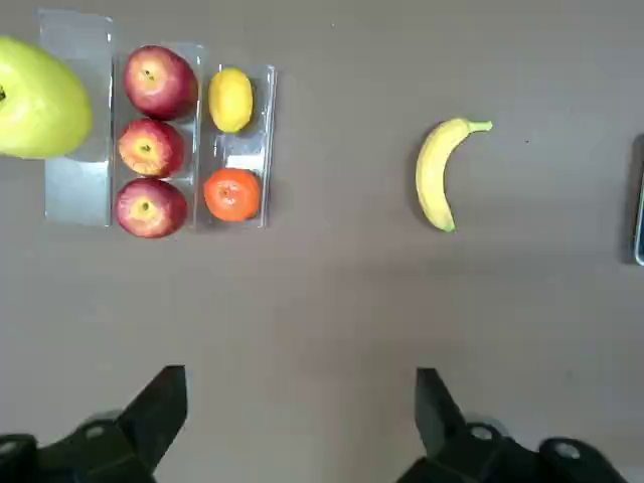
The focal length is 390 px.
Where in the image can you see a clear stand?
(75, 192)

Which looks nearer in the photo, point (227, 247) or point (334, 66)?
point (334, 66)

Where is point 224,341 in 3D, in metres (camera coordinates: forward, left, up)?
(0.643, 0.163, -0.156)

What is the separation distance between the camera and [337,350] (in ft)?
2.115

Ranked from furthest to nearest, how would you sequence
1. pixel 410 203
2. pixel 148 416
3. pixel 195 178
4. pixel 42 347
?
pixel 42 347
pixel 410 203
pixel 195 178
pixel 148 416

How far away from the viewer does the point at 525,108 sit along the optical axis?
1.894 feet

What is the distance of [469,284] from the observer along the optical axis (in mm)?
624

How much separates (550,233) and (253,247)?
0.468 m

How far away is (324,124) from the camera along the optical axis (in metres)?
0.583

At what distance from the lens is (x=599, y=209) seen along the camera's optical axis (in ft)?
1.975

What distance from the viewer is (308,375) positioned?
0.653 meters

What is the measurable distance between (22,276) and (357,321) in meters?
0.547

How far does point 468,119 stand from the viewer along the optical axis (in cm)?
58.1

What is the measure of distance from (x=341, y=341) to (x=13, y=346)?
0.548m

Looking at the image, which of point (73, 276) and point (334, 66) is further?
point (73, 276)

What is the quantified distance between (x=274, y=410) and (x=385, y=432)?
196mm

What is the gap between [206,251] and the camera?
0.617m

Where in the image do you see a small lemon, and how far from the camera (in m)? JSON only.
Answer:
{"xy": [229, 99], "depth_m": 0.510}

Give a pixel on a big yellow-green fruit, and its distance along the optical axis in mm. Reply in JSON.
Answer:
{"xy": [40, 98], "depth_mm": 369}

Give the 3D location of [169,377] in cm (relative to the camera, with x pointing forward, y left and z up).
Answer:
(13.1, 5.2, -4.4)
